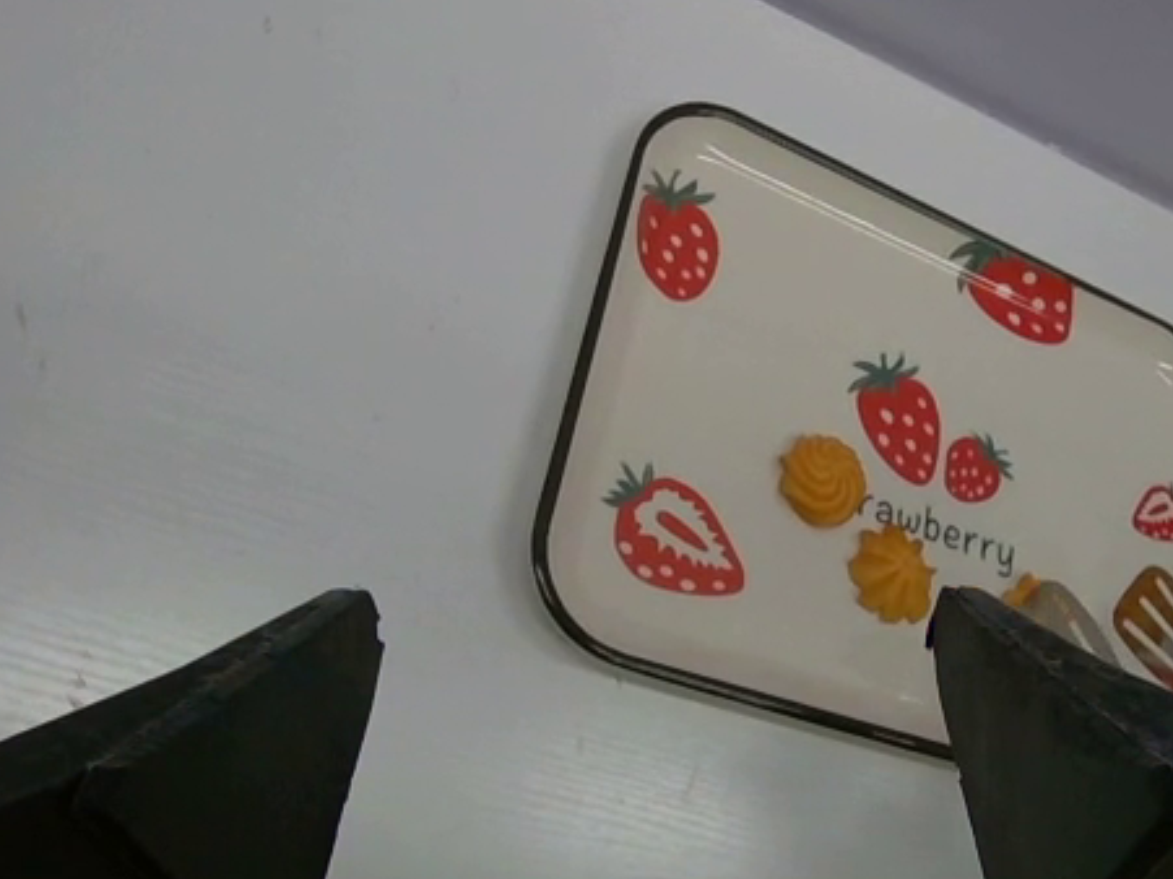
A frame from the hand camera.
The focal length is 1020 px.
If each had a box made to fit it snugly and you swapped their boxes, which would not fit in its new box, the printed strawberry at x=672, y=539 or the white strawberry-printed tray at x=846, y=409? the white strawberry-printed tray
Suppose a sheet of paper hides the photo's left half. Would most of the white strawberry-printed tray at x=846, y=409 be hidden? no
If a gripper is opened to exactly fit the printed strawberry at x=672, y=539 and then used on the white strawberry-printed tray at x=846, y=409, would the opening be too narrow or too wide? too narrow
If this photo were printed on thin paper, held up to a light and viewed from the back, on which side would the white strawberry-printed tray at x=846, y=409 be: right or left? left
